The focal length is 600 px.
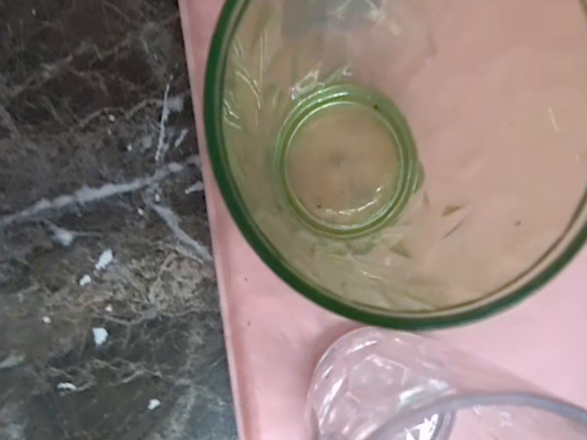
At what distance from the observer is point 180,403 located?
0.26 meters

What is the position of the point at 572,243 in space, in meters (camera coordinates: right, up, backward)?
(0.054, -0.004, -0.120)

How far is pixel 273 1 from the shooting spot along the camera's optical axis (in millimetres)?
133

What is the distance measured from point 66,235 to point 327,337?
4.73 inches

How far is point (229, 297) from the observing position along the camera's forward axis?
255 mm

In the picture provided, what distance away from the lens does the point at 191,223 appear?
25.9 cm

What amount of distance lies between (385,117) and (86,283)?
0.14m

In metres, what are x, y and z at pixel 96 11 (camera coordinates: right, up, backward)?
(-0.086, 0.084, -0.258)

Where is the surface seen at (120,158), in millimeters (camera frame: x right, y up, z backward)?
(-76, 25, -258)

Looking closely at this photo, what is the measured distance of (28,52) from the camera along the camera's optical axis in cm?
25.7

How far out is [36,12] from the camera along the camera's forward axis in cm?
25.7

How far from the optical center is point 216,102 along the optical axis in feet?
0.39

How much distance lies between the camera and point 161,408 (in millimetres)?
258

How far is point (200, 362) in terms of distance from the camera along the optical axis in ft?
0.85
